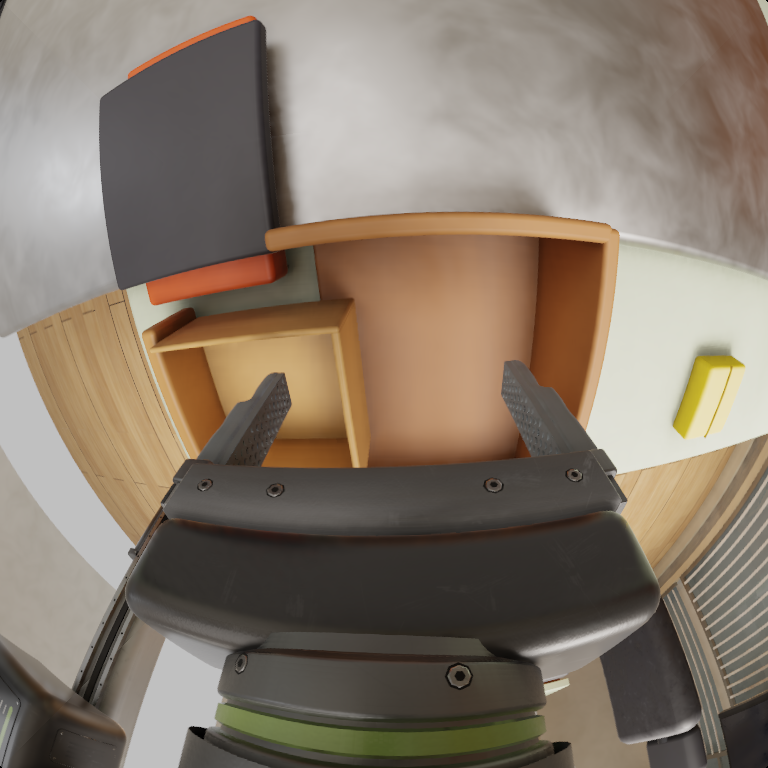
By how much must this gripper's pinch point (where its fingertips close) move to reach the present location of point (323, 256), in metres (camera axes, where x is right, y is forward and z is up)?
(-0.046, 0.042, 0.085)

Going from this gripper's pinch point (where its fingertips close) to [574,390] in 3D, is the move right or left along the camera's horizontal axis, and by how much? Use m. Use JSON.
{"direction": "right", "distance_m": 0.104}

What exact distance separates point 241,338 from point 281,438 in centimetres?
13.1

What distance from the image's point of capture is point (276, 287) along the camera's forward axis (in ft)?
0.729

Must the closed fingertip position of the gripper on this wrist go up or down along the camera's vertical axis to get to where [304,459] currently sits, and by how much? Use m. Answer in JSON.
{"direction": "down", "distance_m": 0.060}

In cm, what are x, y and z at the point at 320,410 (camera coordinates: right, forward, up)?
(-5.1, 25.9, -2.1)

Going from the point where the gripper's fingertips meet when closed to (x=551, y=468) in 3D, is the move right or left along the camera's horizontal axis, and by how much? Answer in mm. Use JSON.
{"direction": "right", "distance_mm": 35}

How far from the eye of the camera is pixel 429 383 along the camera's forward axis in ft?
0.814

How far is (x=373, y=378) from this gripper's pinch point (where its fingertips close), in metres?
0.085

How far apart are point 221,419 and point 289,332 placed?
0.146 meters

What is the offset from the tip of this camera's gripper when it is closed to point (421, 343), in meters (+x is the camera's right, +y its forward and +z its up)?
(0.022, 0.069, 0.029)

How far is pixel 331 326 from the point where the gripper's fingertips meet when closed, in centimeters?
4.3

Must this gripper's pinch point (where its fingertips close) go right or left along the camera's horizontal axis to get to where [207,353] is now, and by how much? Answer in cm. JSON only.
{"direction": "left", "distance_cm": 14.9}

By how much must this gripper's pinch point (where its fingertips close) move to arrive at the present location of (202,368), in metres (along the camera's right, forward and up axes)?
(-0.151, 0.072, 0.012)

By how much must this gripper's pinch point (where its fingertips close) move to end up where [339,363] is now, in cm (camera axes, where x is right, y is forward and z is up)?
(-2.9, 0.8, 1.1)

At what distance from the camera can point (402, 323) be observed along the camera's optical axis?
22.6 centimetres

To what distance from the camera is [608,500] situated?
0.189 feet

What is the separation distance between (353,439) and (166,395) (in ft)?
0.457

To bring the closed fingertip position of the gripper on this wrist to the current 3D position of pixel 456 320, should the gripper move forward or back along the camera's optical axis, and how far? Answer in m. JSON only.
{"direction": "forward", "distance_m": 0.060}

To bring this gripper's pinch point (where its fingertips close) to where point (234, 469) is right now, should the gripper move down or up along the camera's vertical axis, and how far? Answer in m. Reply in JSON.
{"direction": "down", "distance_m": 0.023}
